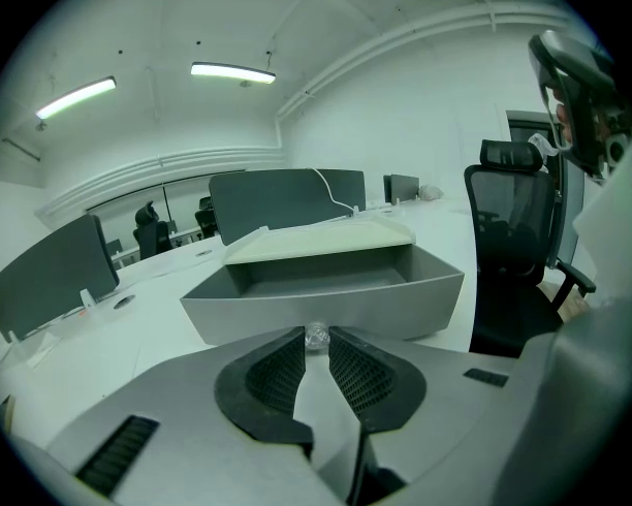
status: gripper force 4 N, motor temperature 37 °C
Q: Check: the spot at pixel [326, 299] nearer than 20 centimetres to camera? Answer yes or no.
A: Yes.
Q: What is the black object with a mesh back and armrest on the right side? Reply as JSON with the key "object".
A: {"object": "office chair"}
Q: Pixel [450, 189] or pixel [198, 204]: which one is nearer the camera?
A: Pixel [450, 189].
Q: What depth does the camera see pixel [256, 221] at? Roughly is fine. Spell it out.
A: Fifty-three centimetres.
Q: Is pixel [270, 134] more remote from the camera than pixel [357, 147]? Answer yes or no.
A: Yes.
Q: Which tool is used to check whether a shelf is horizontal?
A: A spirit level
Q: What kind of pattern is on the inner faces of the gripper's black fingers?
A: A fine grid of small bumps or holes
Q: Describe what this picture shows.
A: A wide-angle view from a gripper shows a grey box with its pale lid raised on a white table in an office with dark desk dividers and black chairs.
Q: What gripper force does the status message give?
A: The gripper force is 4 N.
